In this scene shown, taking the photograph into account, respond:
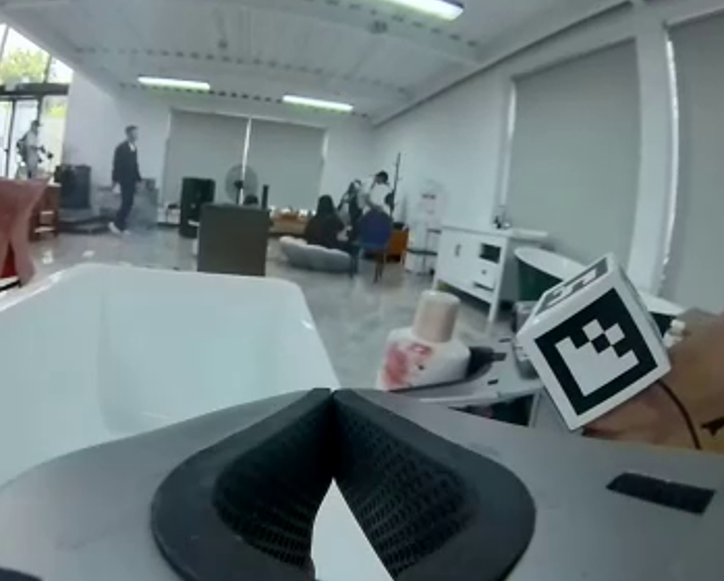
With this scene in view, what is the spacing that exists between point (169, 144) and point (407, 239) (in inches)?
162.01

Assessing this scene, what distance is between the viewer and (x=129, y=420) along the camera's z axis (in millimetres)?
805

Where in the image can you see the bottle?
[436,345]

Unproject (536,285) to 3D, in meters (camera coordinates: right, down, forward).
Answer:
(1.197, -0.008, 2.068)

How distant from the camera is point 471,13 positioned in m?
2.299

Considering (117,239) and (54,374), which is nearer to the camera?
(54,374)

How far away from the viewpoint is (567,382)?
0.162 meters

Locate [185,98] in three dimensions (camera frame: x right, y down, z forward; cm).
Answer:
(-278.0, -300.1, 389.6)

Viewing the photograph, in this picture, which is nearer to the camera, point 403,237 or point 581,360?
point 581,360

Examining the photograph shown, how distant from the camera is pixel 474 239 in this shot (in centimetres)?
302.3

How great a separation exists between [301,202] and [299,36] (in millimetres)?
2542

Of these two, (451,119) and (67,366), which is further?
(451,119)

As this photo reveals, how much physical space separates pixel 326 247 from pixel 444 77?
285.7cm

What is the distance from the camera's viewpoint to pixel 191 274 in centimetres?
91.6

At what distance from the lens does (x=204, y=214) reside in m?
1.809

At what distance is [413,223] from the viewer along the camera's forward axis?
4.607 m

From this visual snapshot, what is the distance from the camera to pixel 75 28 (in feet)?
6.840

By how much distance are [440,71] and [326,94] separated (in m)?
1.800
